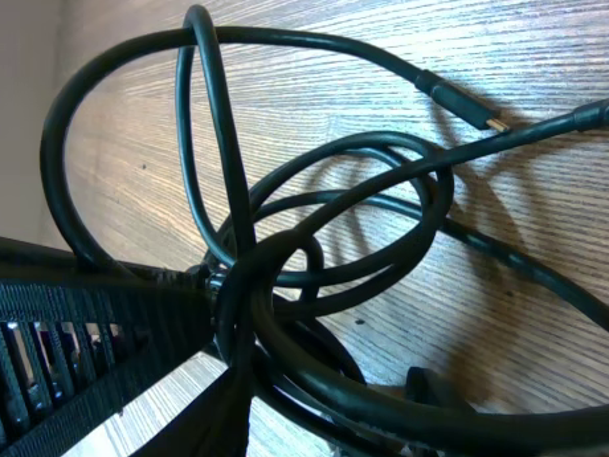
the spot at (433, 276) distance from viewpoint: 16.0 cm
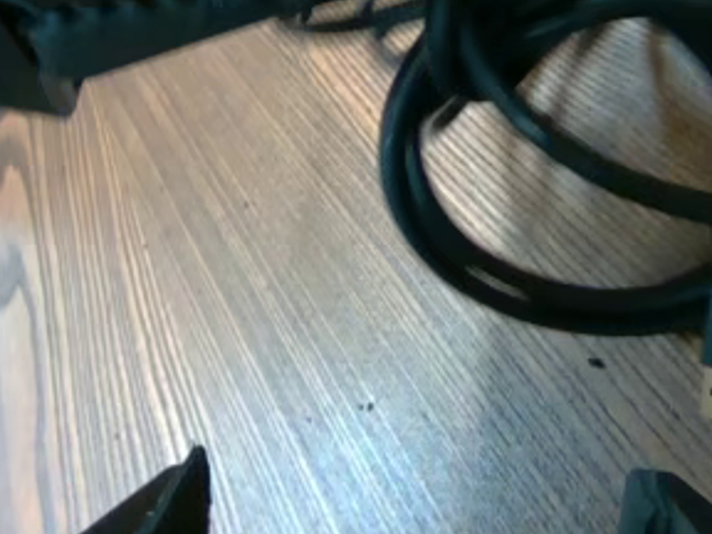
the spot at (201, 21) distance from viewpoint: 13.7 cm
